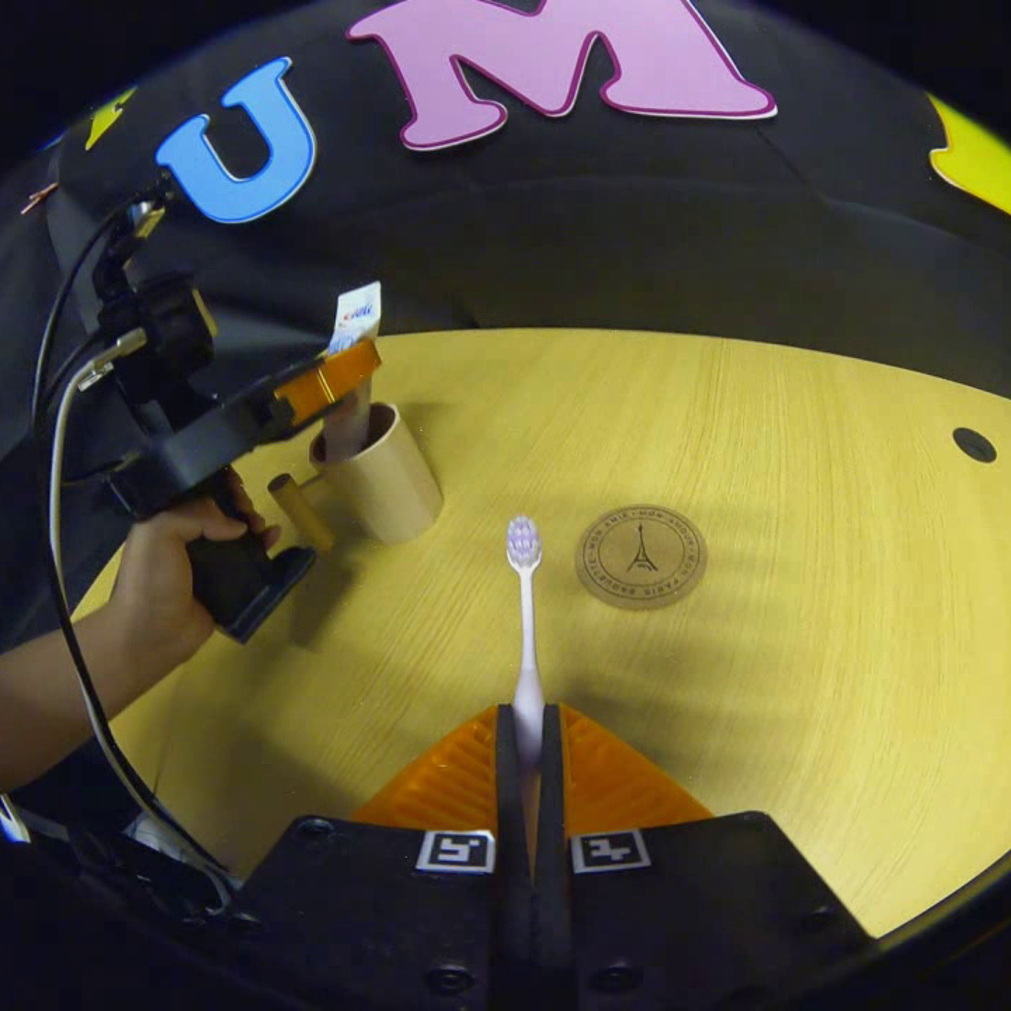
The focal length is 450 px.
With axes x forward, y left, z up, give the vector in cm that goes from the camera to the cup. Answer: 32.6, 9.8, 3.6
